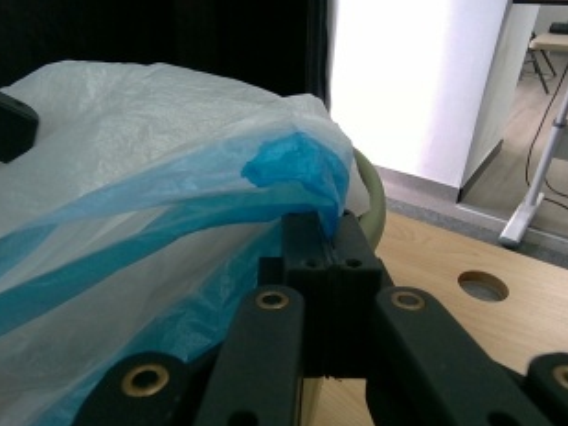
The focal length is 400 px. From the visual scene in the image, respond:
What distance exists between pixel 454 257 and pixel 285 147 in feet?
1.34

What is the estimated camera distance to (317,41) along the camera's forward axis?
1544 mm

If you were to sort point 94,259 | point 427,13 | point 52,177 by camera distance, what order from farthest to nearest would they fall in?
point 427,13, point 52,177, point 94,259

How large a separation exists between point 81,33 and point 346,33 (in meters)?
1.06

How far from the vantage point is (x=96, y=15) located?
1.19 metres

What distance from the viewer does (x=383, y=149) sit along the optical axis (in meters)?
1.90

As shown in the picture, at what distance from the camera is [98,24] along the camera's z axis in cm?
120.3

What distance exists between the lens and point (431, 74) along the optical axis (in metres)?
1.63

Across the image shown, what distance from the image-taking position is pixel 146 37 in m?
1.35

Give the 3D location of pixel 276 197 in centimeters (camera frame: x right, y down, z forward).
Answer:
(-0.2, -0.4, 11.1)

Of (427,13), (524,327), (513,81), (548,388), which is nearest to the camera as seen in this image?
(548,388)

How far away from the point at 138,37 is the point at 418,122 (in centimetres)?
116.7

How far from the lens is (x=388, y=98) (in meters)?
1.76

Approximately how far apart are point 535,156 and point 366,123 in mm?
1010

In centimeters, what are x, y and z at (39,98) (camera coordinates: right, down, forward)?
(-10.3, -4.9, 16.7)

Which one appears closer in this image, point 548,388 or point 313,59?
point 548,388

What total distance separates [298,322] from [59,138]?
131mm

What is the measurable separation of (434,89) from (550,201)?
74.9cm

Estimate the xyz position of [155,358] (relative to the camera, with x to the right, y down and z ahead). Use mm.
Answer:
(-19, 22, 59)

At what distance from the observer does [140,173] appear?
123 mm

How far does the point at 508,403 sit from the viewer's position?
0.159ft

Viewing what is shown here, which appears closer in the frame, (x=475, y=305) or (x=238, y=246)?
(x=238, y=246)
